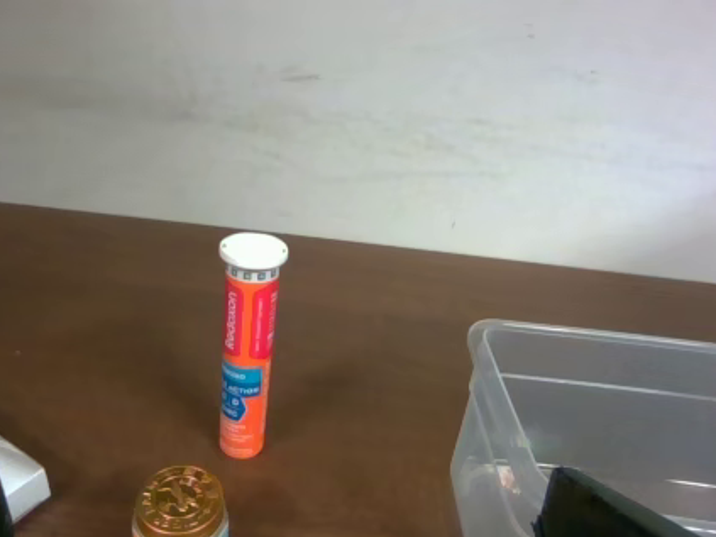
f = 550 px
Turn this picture through a full turn: is the gold-capped jar then on the right or left of it? Answer: left
If the robot grabbed at the view's centre and missed the gold-capped jar, on which side of the gold-capped jar did that attempt land, right or left? Answer: right
